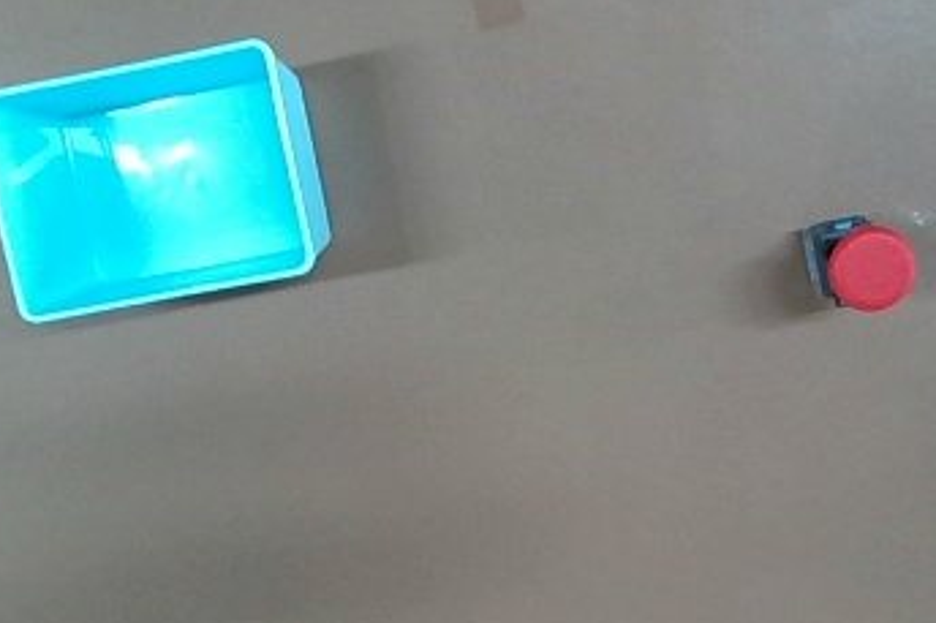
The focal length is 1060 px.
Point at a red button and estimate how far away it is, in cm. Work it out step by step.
Pixel: (869, 265)
Edge pixels: (830, 282), (913, 254)
Apparent size = √((913 − 830)² + (282 − 254)²) = 88 px
Physical size ≈ 3.9 cm
Depth = focal length × physical size / apparent size = 1060 × 3.9 / 88 = 47.0 cm
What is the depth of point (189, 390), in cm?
57.0
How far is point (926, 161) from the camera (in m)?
0.54
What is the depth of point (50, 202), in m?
0.53
